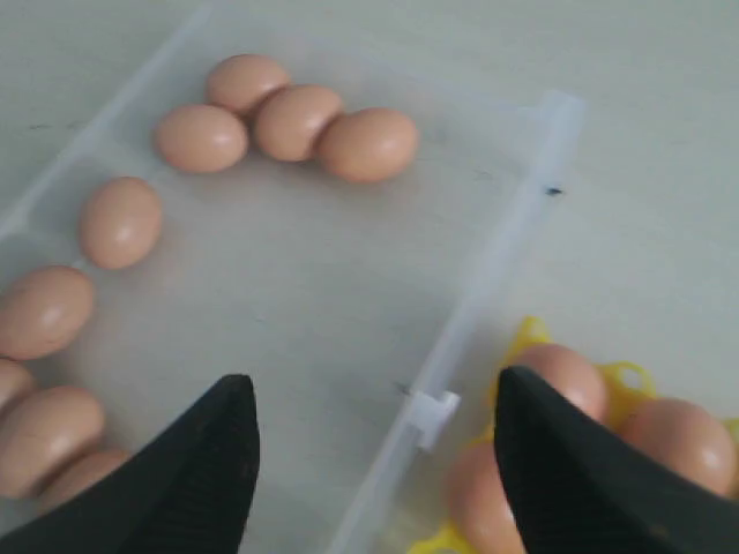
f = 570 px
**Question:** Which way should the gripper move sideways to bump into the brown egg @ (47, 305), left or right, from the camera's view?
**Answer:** left

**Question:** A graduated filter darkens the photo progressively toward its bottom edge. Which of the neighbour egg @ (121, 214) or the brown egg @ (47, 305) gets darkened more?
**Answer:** the brown egg

